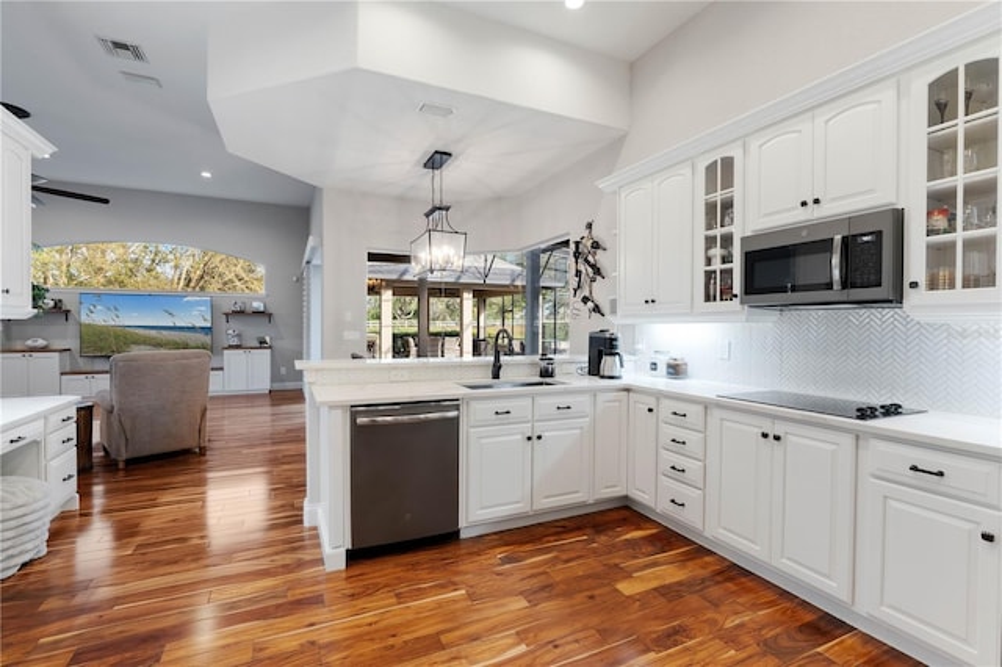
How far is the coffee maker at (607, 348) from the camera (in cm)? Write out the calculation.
Endpoints: (600, 329), (600, 376)
Actual span ~ 36.9 cm
Apparent span = 376 - 329 = 47 px
Focal length ~ 470 px
Distance from the camera = focal length * actual span / apparent span = 470 * 36.9 / 47 = 369.0 cm
